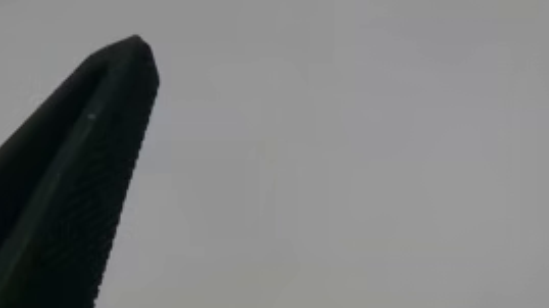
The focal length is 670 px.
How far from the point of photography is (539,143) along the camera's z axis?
283 millimetres

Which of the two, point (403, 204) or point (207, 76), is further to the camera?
point (207, 76)

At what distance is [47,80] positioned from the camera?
0.333m

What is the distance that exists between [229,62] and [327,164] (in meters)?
0.082

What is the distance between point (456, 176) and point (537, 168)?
3.6cm

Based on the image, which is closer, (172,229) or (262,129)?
(172,229)

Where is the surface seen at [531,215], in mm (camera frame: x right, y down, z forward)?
(104, 25, 260)

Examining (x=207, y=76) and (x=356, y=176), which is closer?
(x=356, y=176)

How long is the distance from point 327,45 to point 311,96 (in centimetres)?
3.7

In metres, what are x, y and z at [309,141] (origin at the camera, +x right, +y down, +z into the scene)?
(0.016, -0.006, 0.294)

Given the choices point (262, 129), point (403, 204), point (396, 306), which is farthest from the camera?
point (262, 129)

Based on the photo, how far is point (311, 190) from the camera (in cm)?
27.7

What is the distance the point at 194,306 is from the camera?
0.248m

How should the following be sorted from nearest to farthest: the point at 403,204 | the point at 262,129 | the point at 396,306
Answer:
the point at 396,306
the point at 403,204
the point at 262,129

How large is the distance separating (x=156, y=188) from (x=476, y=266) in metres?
0.133

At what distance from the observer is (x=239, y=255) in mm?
260

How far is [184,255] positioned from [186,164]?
1.77 inches

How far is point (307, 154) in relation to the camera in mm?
290

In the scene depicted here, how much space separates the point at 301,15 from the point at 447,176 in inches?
5.07

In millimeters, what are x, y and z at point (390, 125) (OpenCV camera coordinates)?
(53, -13, 297)

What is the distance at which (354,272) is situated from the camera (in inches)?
9.88

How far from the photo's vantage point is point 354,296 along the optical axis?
0.244 meters

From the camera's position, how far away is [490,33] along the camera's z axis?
33.3 centimetres
